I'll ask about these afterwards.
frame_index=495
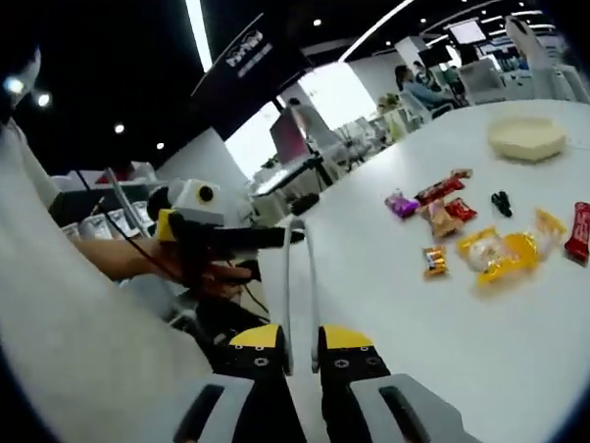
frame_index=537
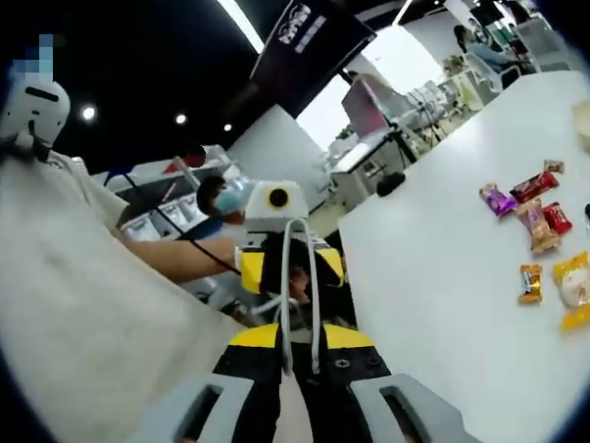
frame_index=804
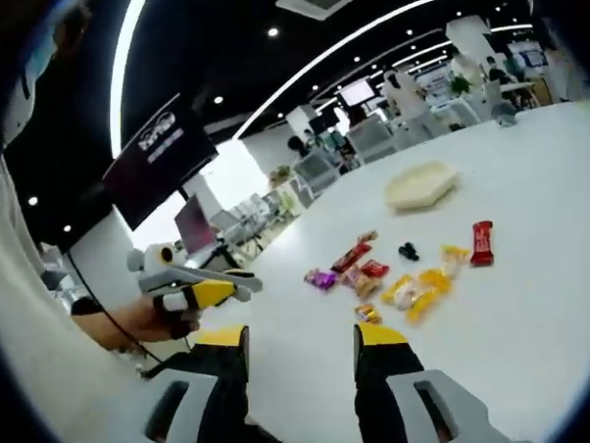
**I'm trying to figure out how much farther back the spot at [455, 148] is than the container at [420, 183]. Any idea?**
3.4 inches

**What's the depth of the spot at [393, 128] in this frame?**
85.8 inches

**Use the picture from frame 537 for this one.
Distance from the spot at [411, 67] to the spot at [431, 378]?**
206.0 inches

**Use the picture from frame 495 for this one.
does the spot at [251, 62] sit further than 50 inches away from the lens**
no

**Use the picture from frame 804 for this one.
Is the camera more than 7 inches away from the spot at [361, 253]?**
yes

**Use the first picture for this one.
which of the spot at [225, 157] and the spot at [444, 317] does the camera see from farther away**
the spot at [225, 157]

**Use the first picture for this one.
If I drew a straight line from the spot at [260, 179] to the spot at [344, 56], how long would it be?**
167.4 inches

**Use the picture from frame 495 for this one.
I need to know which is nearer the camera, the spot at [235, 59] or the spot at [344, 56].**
the spot at [235, 59]

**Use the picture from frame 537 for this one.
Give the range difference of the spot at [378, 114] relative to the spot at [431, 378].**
21.0 inches

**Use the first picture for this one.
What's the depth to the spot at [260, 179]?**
109.1 inches

